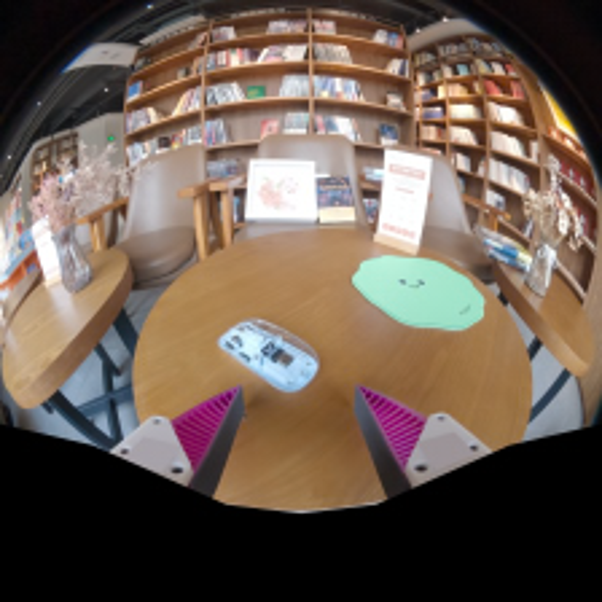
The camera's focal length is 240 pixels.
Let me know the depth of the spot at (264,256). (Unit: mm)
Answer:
roughly 446 mm
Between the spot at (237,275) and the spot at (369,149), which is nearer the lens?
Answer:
the spot at (237,275)
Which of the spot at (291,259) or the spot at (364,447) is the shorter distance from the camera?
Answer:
the spot at (364,447)
